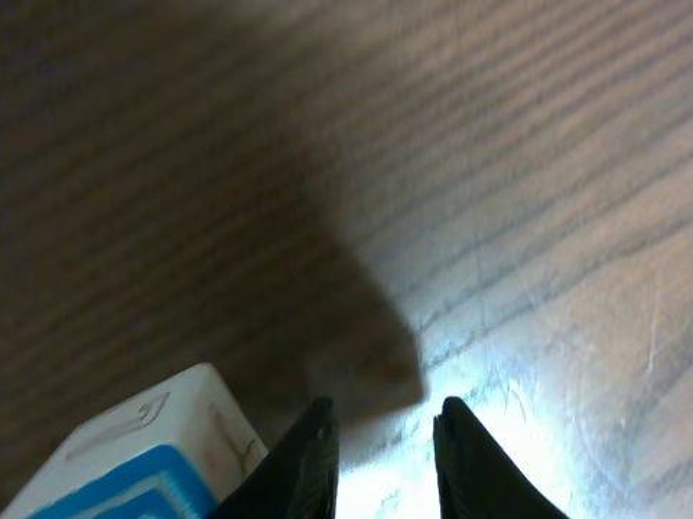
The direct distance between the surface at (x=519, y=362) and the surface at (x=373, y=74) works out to 7.1 cm.
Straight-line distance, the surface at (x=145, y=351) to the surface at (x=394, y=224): 5.6 cm.
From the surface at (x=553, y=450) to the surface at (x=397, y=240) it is 6.6 cm.
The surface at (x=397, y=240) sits 9.8 cm from the camera.
